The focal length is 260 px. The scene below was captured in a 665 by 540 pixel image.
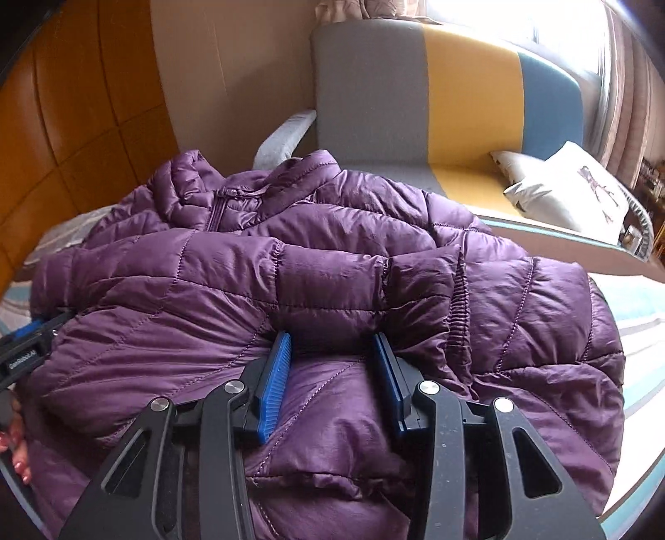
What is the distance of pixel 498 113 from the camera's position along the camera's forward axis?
23.26 inches

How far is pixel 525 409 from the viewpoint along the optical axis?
7.6 centimetres

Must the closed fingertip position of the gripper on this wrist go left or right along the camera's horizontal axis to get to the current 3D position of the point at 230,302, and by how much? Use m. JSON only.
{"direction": "left", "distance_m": 0.052}

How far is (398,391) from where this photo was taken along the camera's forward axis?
7.8 cm

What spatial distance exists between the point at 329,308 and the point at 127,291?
118 millimetres

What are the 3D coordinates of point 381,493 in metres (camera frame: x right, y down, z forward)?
(0.016, 0.075, 0.063)

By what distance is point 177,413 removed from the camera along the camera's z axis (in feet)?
0.214

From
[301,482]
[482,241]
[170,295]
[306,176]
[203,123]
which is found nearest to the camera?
[301,482]

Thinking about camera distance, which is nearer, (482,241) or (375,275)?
(375,275)

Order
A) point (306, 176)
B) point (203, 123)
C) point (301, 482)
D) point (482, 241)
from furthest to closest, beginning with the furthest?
point (203, 123)
point (306, 176)
point (482, 241)
point (301, 482)

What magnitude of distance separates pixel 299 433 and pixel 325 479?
0.022 m

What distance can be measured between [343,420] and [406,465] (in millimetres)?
29

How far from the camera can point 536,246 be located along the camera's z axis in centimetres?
19.6

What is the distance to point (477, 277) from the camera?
0.390 feet

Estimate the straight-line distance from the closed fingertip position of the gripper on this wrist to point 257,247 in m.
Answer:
0.067

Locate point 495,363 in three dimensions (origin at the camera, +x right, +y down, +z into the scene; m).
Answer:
(0.074, 0.040, 0.095)

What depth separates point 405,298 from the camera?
0.377ft

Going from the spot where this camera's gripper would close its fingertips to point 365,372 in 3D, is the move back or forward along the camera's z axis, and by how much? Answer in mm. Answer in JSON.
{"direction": "back", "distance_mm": 22}

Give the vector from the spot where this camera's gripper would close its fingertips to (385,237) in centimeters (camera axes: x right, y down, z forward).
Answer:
(2.9, -6.0, 1.9)

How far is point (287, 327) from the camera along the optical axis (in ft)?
0.386

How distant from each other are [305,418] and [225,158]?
56.44 inches

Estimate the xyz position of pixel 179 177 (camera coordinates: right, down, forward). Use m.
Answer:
(-0.138, -0.089, 0.183)

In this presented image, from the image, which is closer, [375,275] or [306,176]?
[375,275]

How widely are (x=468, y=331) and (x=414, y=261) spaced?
0.043 m

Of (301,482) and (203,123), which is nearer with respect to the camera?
(301,482)

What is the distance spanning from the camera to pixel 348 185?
7.11 inches

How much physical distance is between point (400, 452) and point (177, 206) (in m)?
0.215
